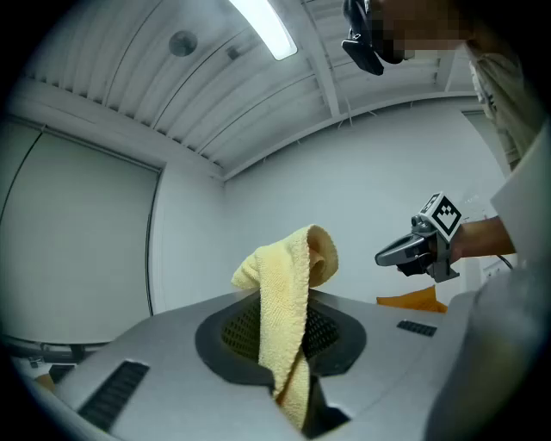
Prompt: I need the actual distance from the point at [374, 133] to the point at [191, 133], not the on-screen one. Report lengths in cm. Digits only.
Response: 243.7

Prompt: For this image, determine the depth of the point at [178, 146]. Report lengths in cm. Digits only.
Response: 150.2

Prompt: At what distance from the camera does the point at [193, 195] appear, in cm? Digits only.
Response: 167.0

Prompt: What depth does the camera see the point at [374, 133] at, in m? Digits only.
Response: 1.214

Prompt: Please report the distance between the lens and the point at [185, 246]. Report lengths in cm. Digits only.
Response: 136.1

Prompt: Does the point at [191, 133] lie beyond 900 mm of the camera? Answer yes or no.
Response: yes

